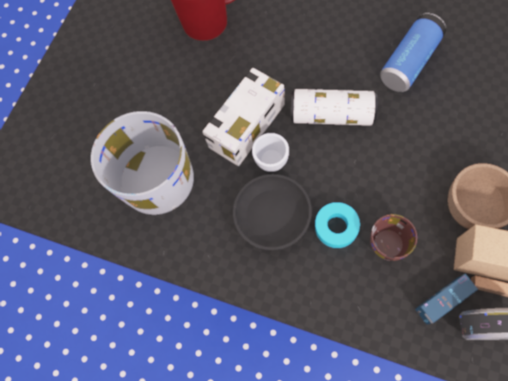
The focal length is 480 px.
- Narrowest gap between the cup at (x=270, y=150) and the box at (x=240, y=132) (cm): 1 centimeter
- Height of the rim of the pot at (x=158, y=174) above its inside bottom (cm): 10 centimeters
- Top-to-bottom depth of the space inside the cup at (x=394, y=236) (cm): 5 centimeters
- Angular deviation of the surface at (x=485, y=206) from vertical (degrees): 90°
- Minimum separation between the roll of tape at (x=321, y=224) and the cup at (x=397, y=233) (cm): 2 centimeters
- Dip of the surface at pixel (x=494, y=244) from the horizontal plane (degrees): 0°
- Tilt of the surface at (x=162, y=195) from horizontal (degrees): 88°
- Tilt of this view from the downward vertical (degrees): 20°
